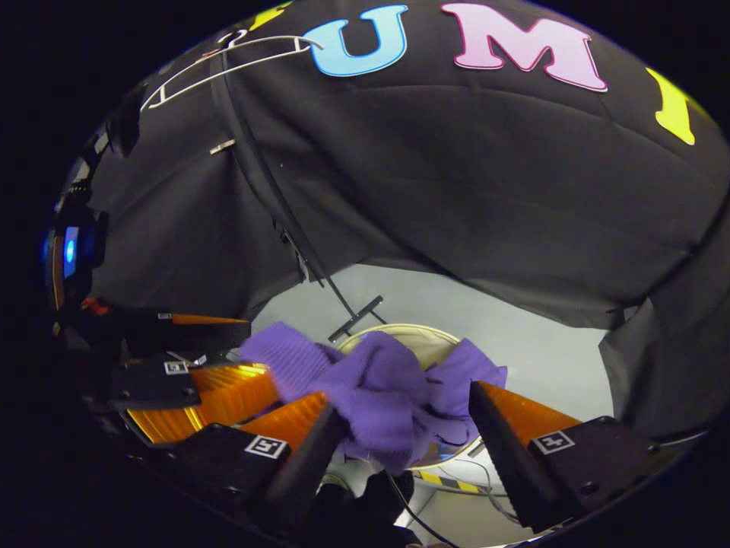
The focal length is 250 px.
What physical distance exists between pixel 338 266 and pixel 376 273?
0.198 meters

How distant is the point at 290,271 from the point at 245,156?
66.1 cm

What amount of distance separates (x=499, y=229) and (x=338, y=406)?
72.0cm

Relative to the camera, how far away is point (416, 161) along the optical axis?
23.50 inches

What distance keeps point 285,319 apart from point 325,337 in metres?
0.281

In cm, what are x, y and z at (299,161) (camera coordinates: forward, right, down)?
(79.0, -25.6, -46.3)

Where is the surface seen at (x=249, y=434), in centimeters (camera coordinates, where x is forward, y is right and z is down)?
(7.1, -5.3, 7.4)

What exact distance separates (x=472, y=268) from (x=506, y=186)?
1.336ft

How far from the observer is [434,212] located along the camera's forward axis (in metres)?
0.721

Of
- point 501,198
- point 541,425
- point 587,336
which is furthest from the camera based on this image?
point 587,336

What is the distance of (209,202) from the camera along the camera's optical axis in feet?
2.693

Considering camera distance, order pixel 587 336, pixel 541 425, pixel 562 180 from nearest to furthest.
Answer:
1. pixel 541 425
2. pixel 562 180
3. pixel 587 336

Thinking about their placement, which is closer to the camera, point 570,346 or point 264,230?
point 570,346

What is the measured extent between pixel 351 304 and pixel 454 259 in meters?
0.496

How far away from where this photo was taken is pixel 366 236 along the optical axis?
993 mm

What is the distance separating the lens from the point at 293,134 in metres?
0.693

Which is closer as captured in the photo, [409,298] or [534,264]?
[534,264]

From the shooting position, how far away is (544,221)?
535 millimetres

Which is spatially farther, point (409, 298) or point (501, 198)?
point (409, 298)

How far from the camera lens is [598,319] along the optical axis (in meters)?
0.651

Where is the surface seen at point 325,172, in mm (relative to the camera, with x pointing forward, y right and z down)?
(784, -150, -401)

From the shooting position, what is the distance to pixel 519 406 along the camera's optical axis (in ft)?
0.281

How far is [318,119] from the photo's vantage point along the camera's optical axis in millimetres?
597
